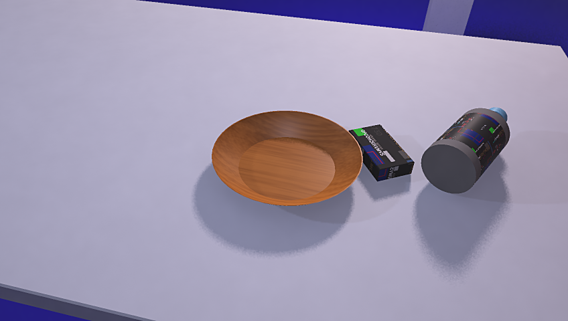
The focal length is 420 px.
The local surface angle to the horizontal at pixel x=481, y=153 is 45°.
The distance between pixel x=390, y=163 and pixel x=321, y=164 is 89 mm.
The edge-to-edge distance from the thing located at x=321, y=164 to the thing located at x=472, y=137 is 73 mm.
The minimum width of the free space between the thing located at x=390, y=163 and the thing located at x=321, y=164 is 8 mm.
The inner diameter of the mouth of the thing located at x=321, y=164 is 191 mm.
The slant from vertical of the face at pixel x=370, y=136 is 90°.
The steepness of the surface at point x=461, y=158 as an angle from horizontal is 90°.
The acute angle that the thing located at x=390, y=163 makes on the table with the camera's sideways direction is 71°.
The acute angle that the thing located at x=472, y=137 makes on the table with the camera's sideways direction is 48°.
